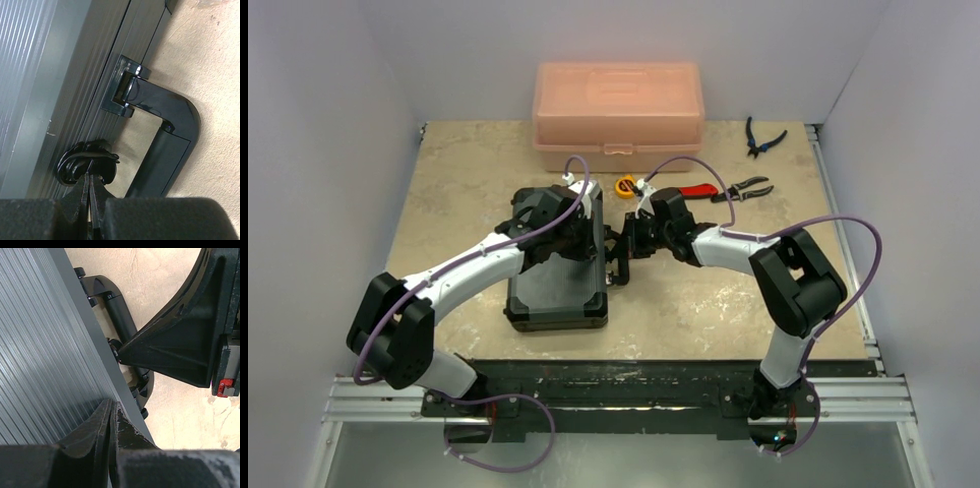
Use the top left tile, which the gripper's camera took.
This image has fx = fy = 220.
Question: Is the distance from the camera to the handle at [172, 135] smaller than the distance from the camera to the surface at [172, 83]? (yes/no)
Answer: yes

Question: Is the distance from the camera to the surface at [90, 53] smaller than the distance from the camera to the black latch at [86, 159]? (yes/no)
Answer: yes

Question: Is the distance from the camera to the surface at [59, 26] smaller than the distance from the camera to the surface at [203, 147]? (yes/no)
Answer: yes

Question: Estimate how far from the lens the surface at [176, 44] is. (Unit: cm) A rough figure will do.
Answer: 17 centimeters, roughly.

